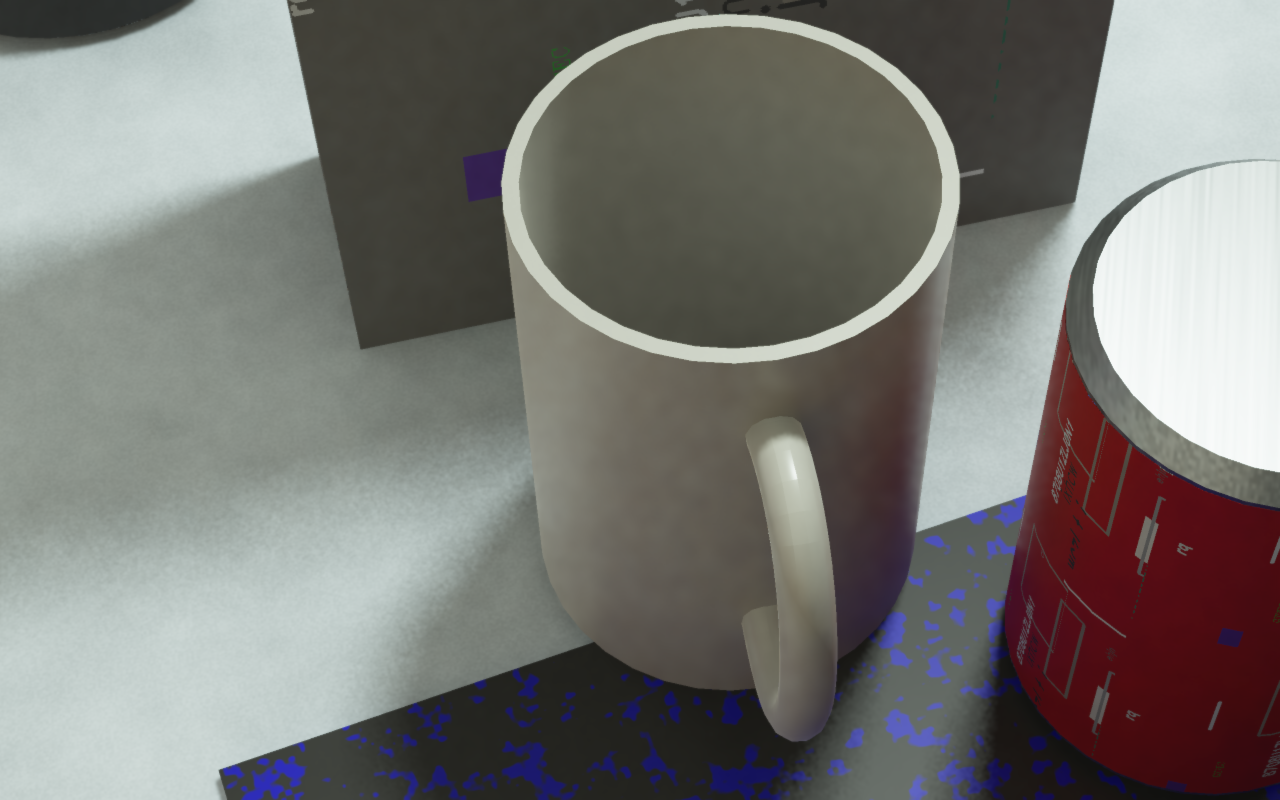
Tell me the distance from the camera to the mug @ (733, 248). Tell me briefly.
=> Depth: 478 mm.
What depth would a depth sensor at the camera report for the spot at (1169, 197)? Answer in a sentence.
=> It's about 402 mm away.
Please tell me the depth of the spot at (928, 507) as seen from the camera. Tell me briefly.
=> About 501 mm from the camera.
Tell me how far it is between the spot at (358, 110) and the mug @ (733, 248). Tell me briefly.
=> ~81 mm
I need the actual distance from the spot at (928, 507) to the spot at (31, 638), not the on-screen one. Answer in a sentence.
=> I'd say 192 mm.
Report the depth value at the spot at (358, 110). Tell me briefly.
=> Roughly 466 mm.
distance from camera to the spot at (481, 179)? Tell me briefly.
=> Maybe 492 mm.
